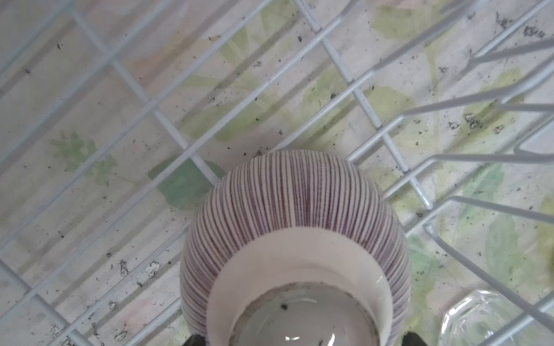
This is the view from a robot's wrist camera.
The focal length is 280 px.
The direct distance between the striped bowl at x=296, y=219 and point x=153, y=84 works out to 0.112 m.
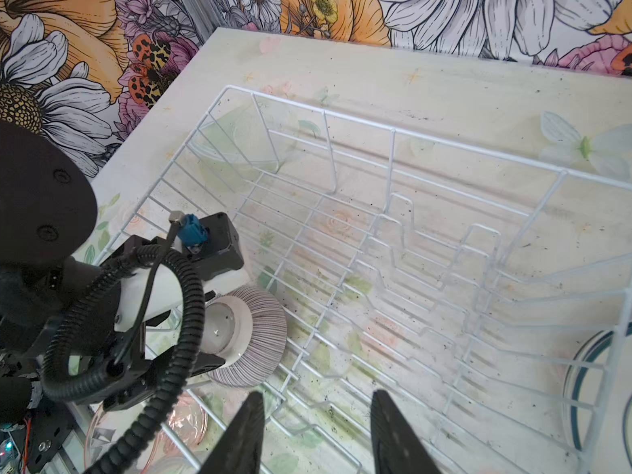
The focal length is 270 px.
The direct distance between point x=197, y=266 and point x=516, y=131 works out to 0.419 m.
